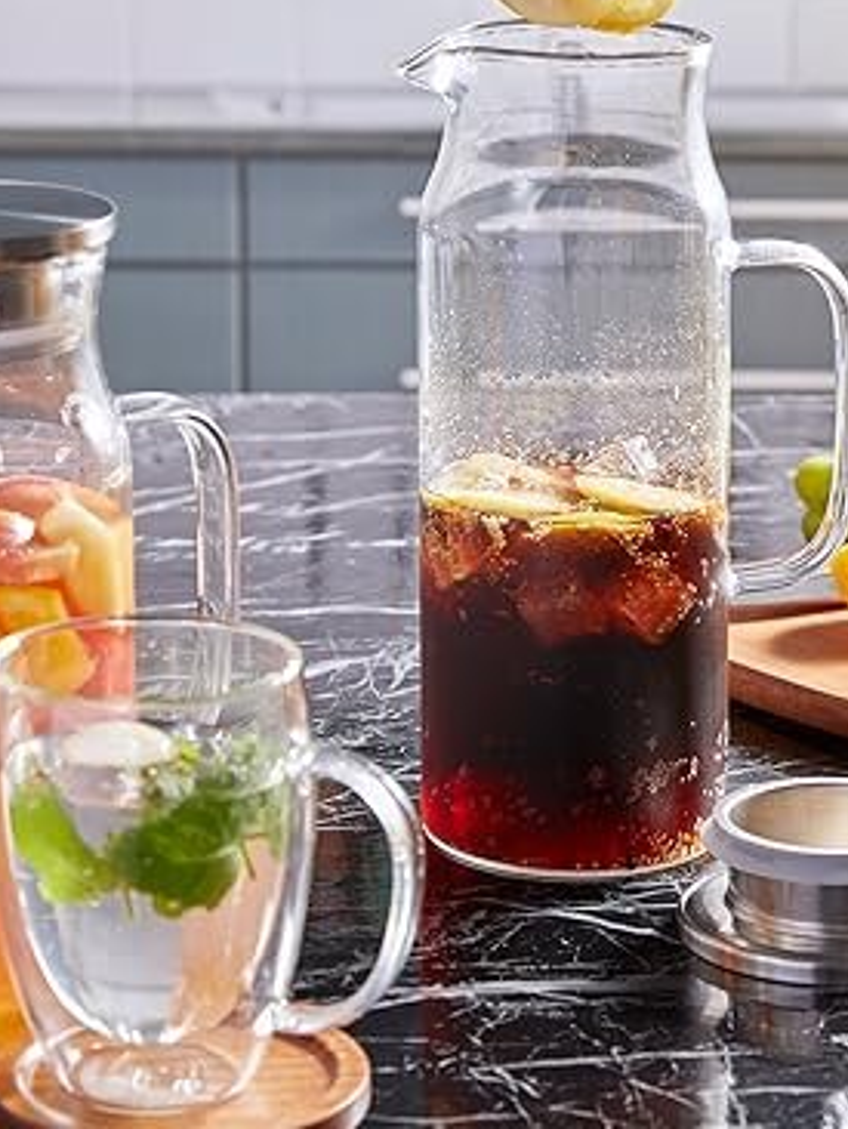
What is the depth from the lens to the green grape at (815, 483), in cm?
182.2
